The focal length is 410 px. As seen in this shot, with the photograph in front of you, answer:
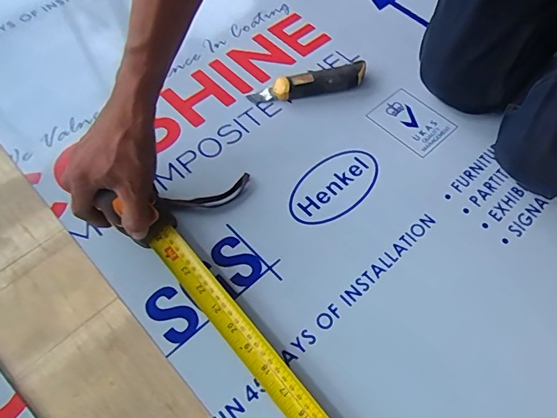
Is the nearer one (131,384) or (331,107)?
(131,384)

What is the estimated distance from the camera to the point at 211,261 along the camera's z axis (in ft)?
1.435

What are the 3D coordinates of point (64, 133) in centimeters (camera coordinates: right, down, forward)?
(-26.1, -9.2, 51.9)

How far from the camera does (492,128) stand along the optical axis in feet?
1.803

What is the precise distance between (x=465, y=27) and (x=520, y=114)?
108 millimetres

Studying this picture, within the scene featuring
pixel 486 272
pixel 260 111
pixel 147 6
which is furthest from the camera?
pixel 260 111

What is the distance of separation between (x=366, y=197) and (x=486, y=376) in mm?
215

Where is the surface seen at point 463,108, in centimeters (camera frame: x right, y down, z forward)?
(21.8, -11.8, 48.1)

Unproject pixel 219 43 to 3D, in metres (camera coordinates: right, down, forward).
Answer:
(-0.083, -0.235, 0.596)

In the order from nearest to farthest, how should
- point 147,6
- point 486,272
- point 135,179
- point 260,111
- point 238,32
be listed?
point 147,6, point 135,179, point 486,272, point 260,111, point 238,32

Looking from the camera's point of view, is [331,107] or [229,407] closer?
[229,407]

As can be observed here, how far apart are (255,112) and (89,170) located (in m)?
0.235

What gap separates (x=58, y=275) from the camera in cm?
43.4

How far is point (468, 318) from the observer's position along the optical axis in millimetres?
402

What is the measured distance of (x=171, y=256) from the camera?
430mm

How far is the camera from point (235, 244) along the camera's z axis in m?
0.447

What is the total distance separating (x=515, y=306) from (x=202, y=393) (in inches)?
12.48

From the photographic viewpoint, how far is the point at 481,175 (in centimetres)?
48.5

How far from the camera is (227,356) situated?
15.32 inches

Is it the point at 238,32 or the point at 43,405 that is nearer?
the point at 43,405

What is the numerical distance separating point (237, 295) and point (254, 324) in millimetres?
36

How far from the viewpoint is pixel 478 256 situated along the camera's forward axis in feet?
1.432

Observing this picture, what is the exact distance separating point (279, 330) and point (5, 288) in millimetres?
281
